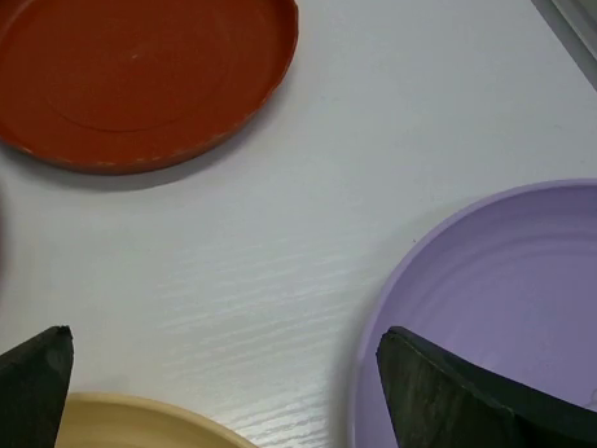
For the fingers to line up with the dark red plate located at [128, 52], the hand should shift 0.052 m to the left.
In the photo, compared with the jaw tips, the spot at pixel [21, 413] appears lower.
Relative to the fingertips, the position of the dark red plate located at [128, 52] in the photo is higher.
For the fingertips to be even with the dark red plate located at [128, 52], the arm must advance 0.183 m.
